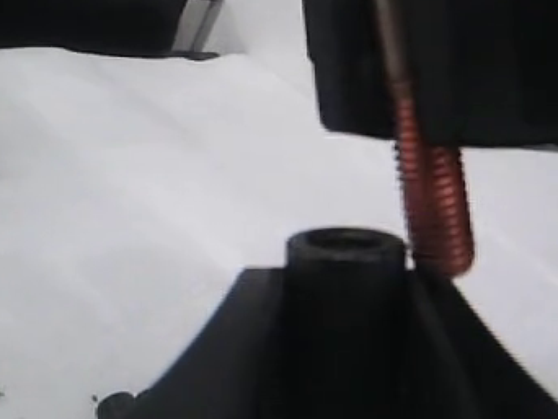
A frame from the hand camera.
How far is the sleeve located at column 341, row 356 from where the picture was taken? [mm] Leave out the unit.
108

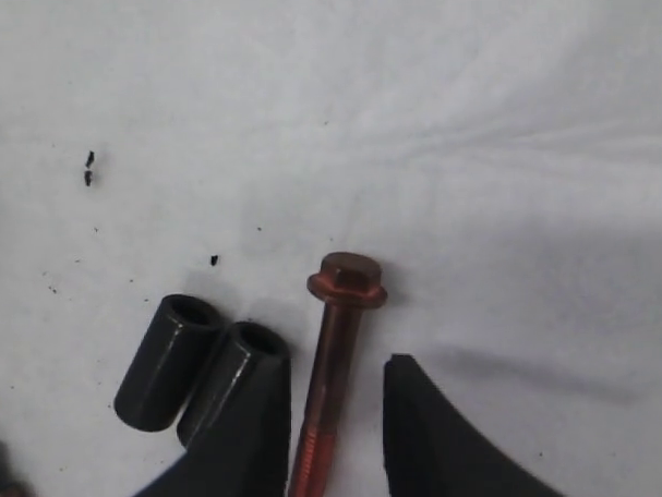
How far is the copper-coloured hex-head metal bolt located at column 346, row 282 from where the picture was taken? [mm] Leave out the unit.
132

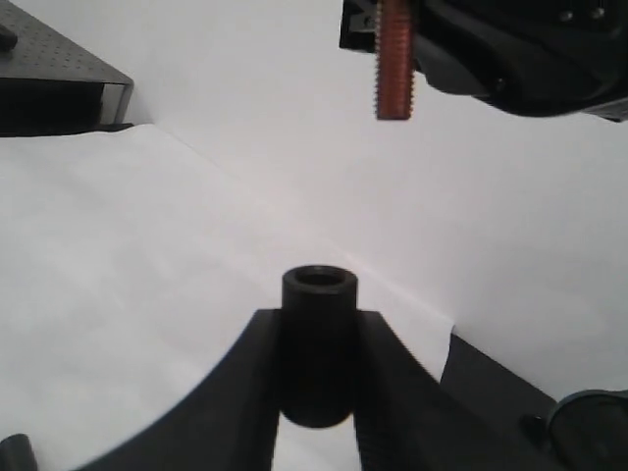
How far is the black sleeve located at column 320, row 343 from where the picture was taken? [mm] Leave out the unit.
102

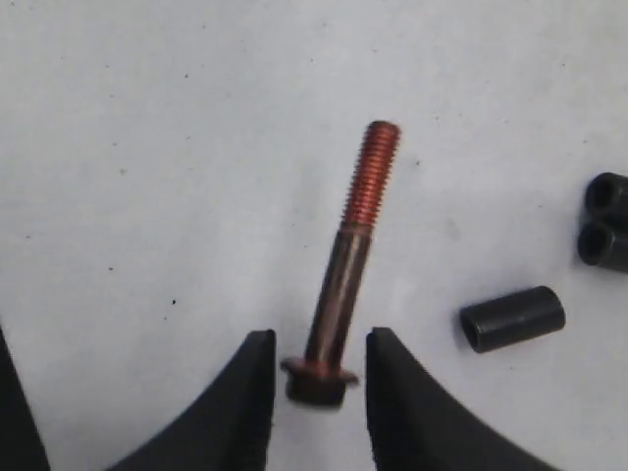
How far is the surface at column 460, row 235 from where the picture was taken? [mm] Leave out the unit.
193

